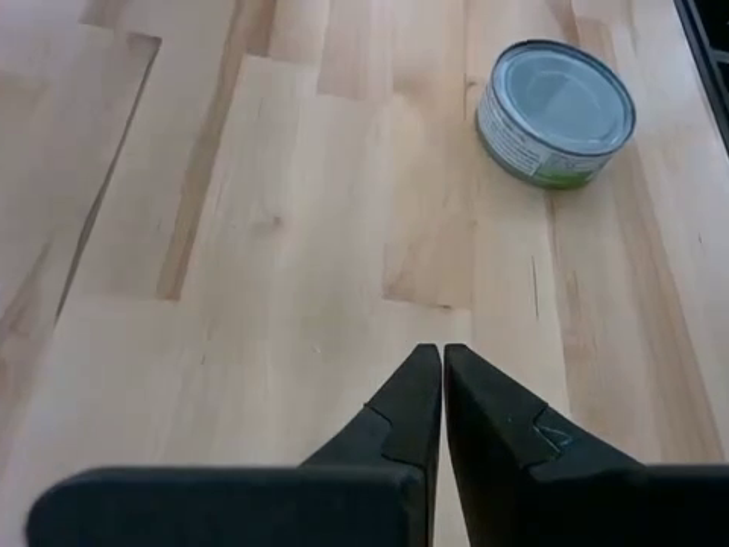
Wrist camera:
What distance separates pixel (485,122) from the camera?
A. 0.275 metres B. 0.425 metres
A.
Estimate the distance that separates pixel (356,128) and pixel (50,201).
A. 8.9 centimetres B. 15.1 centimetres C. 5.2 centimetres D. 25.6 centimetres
B.
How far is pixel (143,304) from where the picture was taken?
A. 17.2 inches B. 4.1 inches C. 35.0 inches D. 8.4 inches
D.
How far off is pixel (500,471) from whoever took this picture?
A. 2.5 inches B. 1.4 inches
A.
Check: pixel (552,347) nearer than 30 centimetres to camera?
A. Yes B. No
A.
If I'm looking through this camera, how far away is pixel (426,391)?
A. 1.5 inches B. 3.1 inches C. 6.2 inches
B.
